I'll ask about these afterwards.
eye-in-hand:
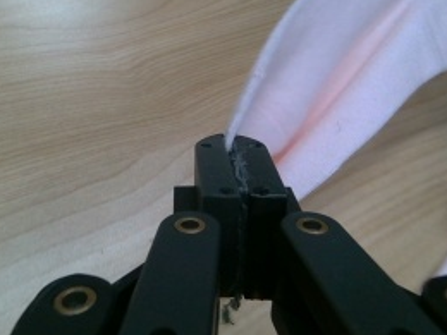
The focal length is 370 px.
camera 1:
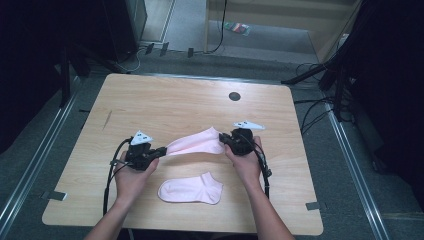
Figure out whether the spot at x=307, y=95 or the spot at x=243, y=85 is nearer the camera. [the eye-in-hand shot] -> the spot at x=307, y=95
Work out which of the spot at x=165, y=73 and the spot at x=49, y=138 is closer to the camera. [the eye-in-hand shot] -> the spot at x=49, y=138
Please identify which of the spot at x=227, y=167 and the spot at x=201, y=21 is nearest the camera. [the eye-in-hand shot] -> the spot at x=227, y=167
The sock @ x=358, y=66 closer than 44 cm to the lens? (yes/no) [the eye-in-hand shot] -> yes
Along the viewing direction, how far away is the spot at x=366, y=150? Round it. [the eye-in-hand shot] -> 20 cm
